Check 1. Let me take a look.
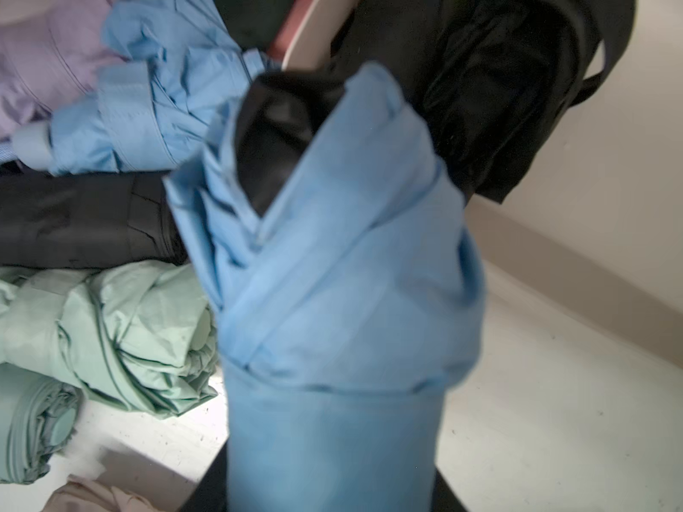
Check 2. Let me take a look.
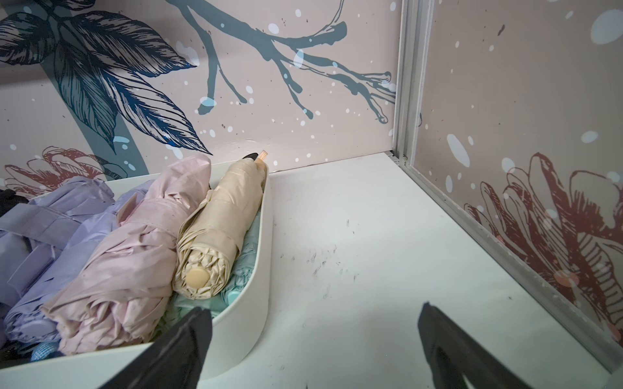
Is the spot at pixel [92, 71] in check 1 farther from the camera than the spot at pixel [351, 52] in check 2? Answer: no
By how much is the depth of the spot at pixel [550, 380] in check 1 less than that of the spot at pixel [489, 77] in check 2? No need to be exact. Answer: 0.07 m
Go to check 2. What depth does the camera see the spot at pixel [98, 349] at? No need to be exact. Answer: around 0.14 m
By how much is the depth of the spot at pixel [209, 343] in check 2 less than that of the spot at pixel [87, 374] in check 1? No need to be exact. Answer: 0.05 m
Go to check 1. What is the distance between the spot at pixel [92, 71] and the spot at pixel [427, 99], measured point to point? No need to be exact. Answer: around 0.21 m
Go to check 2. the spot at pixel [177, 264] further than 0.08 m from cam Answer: yes
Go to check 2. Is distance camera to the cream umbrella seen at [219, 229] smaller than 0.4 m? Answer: yes
